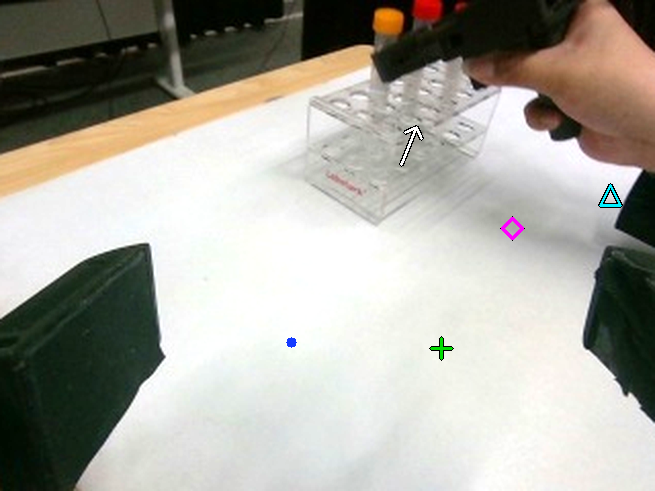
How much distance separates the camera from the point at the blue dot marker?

256 millimetres

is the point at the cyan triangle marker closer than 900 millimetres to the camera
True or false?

true

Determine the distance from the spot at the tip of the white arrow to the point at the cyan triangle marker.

209 millimetres

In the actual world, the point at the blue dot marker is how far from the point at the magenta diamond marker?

203 millimetres

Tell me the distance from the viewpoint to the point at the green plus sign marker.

261 millimetres

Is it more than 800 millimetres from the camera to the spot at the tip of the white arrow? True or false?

false

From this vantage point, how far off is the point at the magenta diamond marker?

349 millimetres

